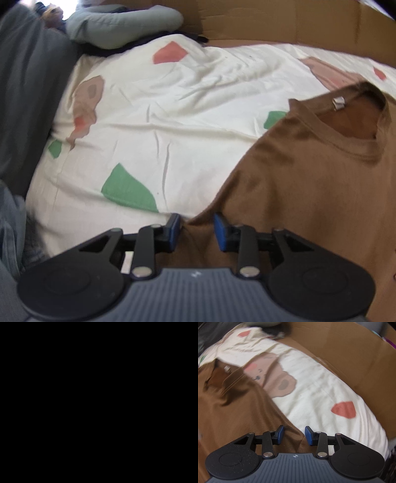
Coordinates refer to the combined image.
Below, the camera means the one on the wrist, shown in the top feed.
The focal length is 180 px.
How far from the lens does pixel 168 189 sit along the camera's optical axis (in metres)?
0.179

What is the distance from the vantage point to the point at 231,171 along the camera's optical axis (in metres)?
0.175

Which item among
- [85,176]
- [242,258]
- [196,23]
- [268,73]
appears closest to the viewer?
[242,258]

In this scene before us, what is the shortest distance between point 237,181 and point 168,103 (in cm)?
15.4

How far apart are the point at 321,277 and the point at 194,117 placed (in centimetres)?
22.2

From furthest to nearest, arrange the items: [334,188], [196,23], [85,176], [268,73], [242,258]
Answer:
[196,23]
[268,73]
[85,176]
[334,188]
[242,258]

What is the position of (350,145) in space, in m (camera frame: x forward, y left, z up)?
(0.163, -0.186, 0.033)

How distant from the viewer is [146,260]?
6.6 cm

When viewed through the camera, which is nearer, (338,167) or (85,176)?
(338,167)

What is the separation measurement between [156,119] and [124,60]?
0.580 feet

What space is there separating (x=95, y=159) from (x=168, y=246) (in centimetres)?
18.0

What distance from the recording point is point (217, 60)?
31.0 cm

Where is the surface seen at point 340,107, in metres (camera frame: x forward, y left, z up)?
(0.199, -0.216, 0.096)

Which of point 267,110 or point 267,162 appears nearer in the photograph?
point 267,162

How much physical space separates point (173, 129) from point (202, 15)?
468 millimetres

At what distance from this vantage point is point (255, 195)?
0.154 meters

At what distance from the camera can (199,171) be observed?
0.186 meters

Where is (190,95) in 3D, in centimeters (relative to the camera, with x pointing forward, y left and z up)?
(25.1, 0.9, 11.0)

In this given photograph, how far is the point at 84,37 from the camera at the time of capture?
259 mm

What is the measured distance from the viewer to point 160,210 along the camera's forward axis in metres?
0.167

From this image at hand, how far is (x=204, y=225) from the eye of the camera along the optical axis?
14.9cm

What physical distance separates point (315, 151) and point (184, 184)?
0.144 m

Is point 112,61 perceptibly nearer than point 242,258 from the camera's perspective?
No
